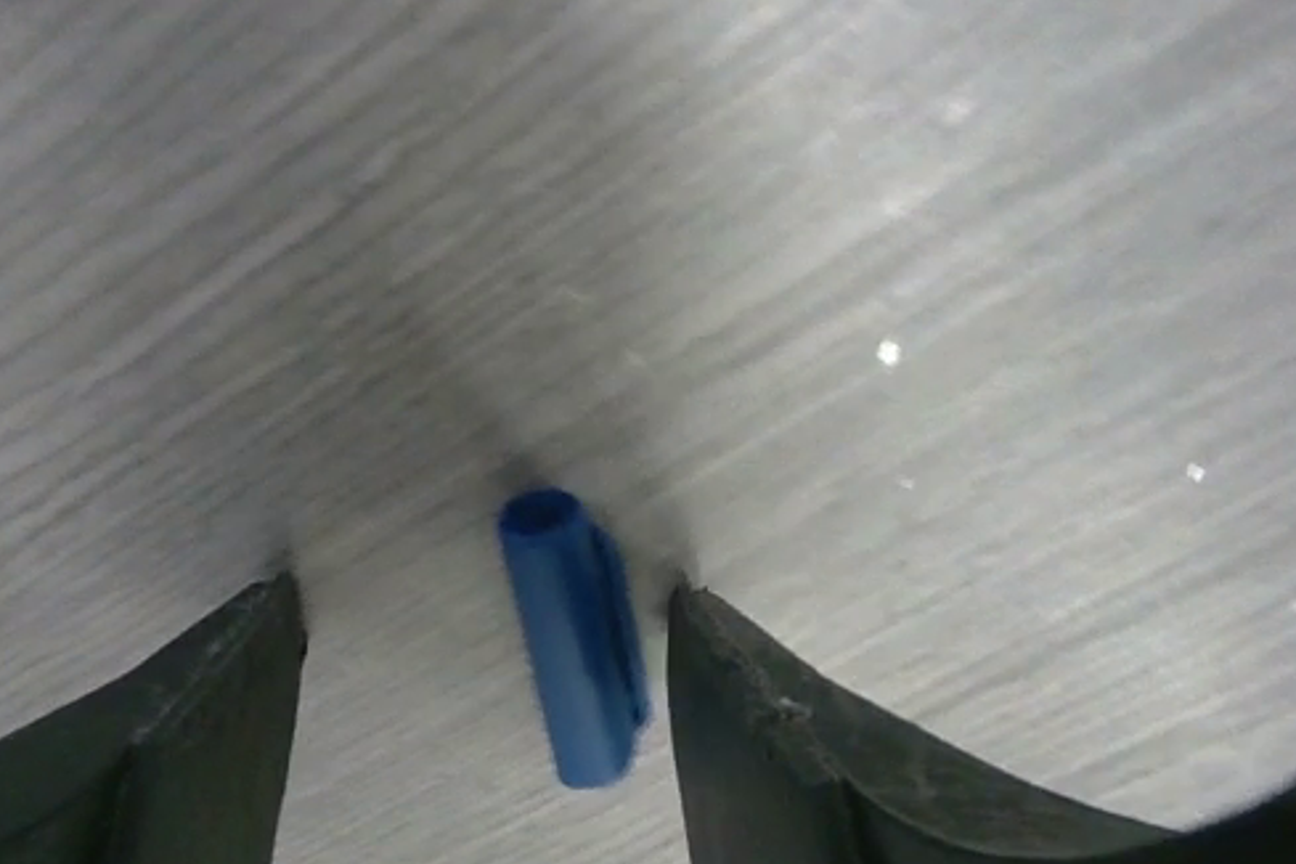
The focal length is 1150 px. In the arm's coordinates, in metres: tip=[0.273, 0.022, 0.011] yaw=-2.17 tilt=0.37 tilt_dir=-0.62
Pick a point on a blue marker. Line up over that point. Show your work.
Blue marker: pixel (565, 563)
Where the gripper would land: (478, 599)
Error right in the picture ~ 0.011 m
Error up in the picture ~ 0.010 m
Picture right, in the arm's axes = (cos(yaw), sin(yaw)) = (cos(-2.17), sin(-2.17)) = (-0.564, -0.826)
Picture up, in the arm's axes = (-sin(yaw), cos(yaw)) = (0.826, -0.564)
Move = error right * picture right + error up * picture up = 0.011 * (-0.564, -0.826) + 0.010 * (0.826, -0.564) = (0.002, -0.015) m
Target = tip + move = (0.273, 0.022) + (0.002, -0.015) = (0.275, 0.007) m
Length of the move = sqrt(0.002**2 + (-0.015)**2) = 0.015 m
Lined up before moving (within 0.02 m)? 0.015 < 0.02, so yes
